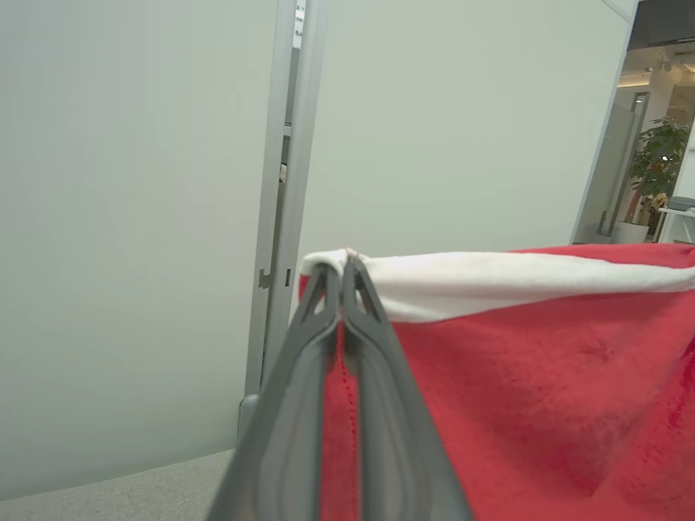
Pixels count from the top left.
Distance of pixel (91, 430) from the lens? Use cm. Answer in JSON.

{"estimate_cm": 55.0}

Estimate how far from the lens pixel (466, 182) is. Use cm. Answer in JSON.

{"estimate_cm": 83.3}

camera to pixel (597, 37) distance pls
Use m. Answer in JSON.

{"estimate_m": 0.932}

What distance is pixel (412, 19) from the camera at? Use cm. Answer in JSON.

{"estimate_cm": 63.4}

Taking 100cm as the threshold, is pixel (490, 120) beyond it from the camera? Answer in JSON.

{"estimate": false}

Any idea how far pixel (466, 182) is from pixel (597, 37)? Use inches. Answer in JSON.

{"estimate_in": 22.9}

